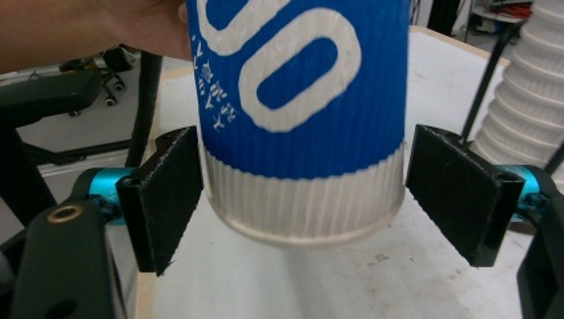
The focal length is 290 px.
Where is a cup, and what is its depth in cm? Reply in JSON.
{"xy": [299, 61], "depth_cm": 8.0}
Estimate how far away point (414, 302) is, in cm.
18.4
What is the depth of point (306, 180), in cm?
9.1
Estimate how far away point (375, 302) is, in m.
0.186
